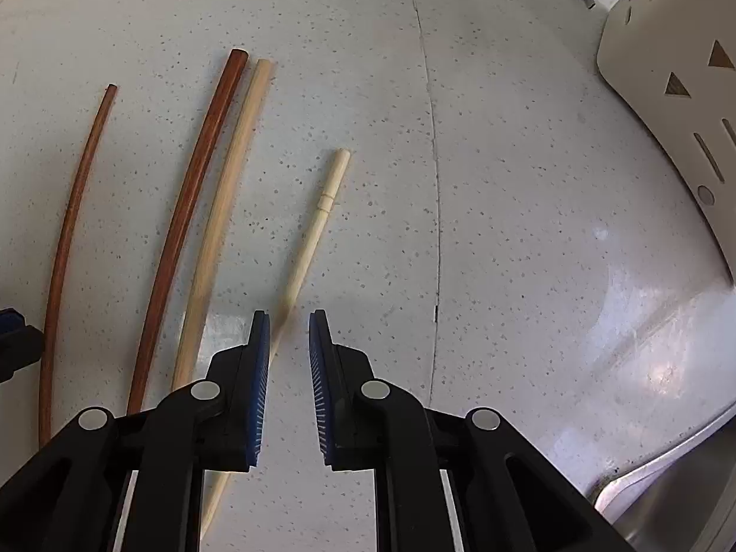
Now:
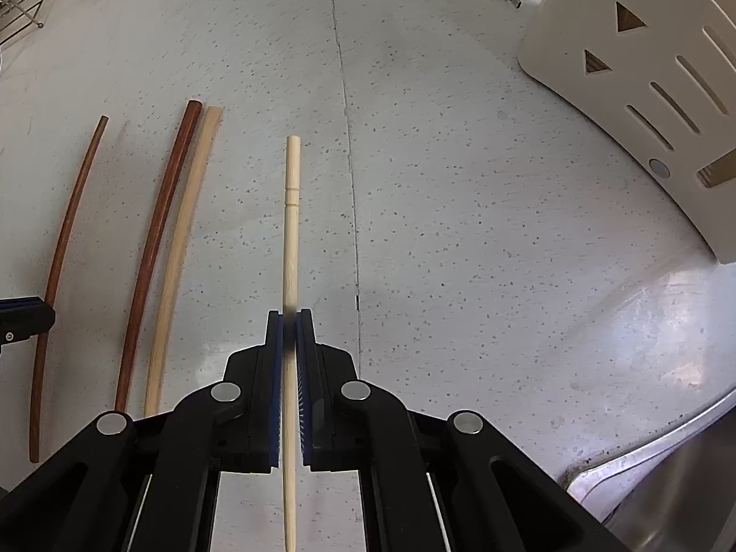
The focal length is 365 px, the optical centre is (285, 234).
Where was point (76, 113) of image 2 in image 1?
[76, 59]
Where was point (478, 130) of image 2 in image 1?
[560, 131]
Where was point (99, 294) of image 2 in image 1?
[102, 288]
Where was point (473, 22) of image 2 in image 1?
[551, 14]
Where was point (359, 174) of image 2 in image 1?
[443, 163]
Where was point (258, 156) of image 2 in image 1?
[322, 127]
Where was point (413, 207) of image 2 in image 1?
[499, 207]
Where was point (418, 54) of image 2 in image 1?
[500, 37]
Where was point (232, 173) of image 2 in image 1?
[288, 146]
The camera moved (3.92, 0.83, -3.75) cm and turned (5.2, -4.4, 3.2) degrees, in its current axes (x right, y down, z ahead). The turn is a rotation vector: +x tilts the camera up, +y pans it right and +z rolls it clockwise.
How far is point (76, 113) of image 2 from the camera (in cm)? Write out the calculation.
Match in image 1: (76, 59)
Lens distortion: too large to triangulate
Estimated depth: about 23.0 cm
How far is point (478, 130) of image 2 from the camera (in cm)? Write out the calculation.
Match in image 1: (560, 131)
Lens distortion: too large to triangulate
Estimated depth: about 16.4 cm
